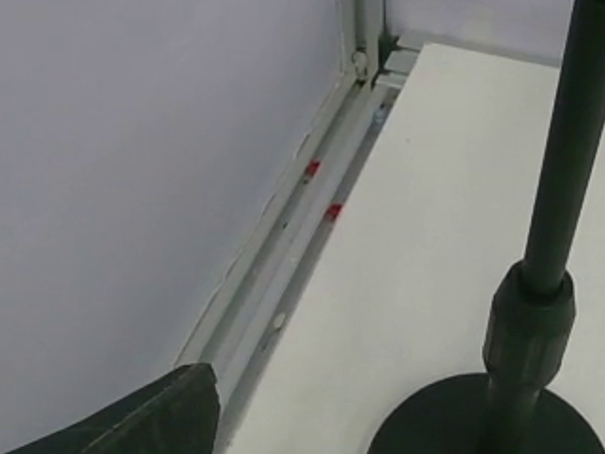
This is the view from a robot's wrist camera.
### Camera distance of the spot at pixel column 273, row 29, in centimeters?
Maybe 44.7 centimeters.

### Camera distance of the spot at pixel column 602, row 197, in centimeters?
Maybe 41.3 centimeters.

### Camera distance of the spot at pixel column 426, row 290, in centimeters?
Maybe 38.0 centimeters.

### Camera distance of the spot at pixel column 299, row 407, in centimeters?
Maybe 34.2 centimeters.

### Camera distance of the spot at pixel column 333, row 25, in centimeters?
Maybe 53.9 centimeters.

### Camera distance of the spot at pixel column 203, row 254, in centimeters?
Maybe 42.4 centimeters.

